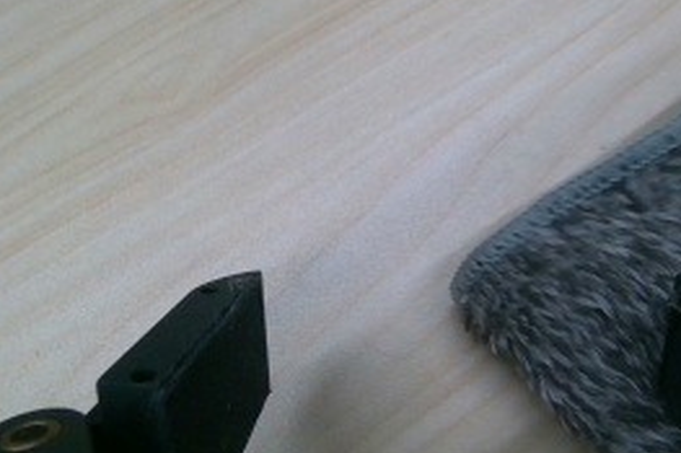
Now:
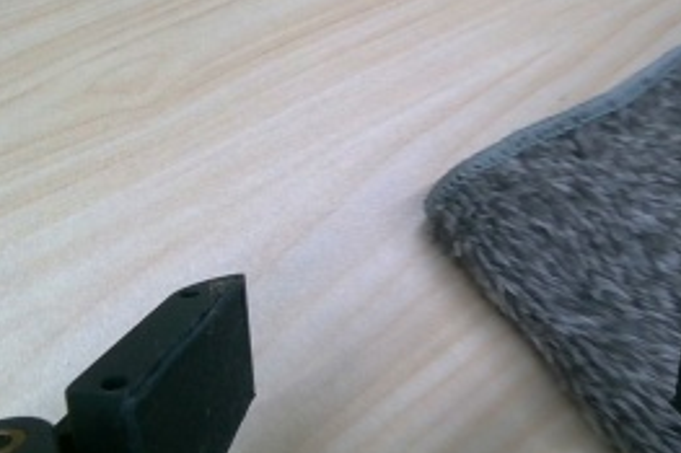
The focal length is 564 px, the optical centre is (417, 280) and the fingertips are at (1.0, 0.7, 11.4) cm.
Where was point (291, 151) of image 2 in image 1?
[320, 150]
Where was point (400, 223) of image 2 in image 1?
[434, 228]
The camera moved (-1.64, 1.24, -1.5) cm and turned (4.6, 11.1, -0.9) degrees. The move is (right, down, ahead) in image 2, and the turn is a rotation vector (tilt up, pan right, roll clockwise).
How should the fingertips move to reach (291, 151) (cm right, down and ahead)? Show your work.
In image 1: (320, 150)
Lens distortion: small
Corrected for the turn = (320, 150) rotated by (-4.6, -11.1, 0.9) degrees = (206, 189)
Disparity in x = 206 - 291 = -85 px
Pixels from centre = 206 - 417 = -211 px
Depth = (focal length · move right - pixels from centre · move ahead) / disparity = (564 · (-1.64) - (-211) · (-1.5)) / (-85) = (-924.96 - 316.5) / (-85) = -1241.46 / (-85) = 14.6 cm
Right of the camera = (x - centre x) · depth / focal length = (291 - 417) · 14.6 / 564 = -3.3 cm
Down from the camera = (y - centre y) · depth / focal length = (151 - 280) · 14.6 / 564 = -3.3 cm
From the fingertips = (right, down, depth) - fingertips = (-3.3, -3.3, 14.6) - (1.0, 0.7, 11.4) = (-4.3, -4.0, 3.2) cm
Would closing now pinch that exact spot? no
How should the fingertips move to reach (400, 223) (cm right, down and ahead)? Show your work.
In image 1: (434, 228)
Lens distortion: small
Corrected for the turn = (434, 228) rotated by (-4.6, -11.1, 0.9) degrees = (324, 273)
Disparity in x = 324 - 400 = -76 px
Pixels from centre = 324 - 417 = -93 px
Depth = (focal length · move right - pixels from centre · move ahead) / disparity = (564 · (-1.64) - (-93) · (-1.5)) / (-76) = (-924.96 - 139.5) / (-76) = -1064.46 / (-76) = 14.0 cm
Right of the camera = (x - centre x) · depth / focal length = (400 - 417) · 14.0 / 564 = -0.4 cm
Down from the camera = (y - centre y) · depth / focal length = (223 - 280) · 14.0 / 564 = -1.4 cm
From the fingertips = (right, down, depth) - fingertips = (-0.4, -1.4, 14.0) - (1.0, 0.7, 11.4) = (-1.4, -2.1, 2.6) cm
Would closing now pinch that exact spot? no
